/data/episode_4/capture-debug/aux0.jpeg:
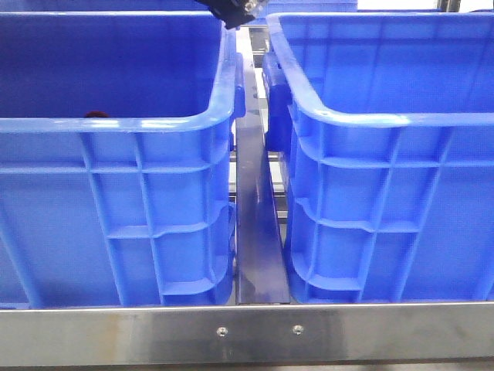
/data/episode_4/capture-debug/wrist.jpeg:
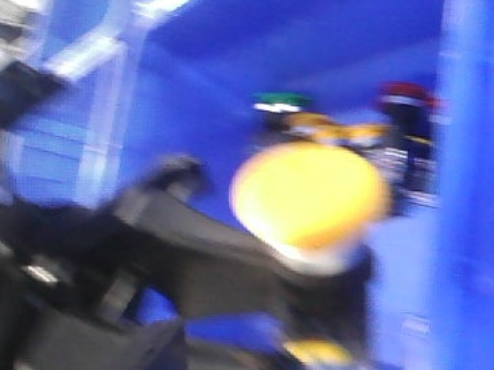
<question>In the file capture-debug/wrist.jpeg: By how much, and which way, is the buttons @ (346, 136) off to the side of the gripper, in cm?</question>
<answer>0.2 centimeters left</answer>
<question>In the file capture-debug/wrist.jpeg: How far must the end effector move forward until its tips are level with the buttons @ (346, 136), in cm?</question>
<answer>approximately 42.8 centimeters</answer>
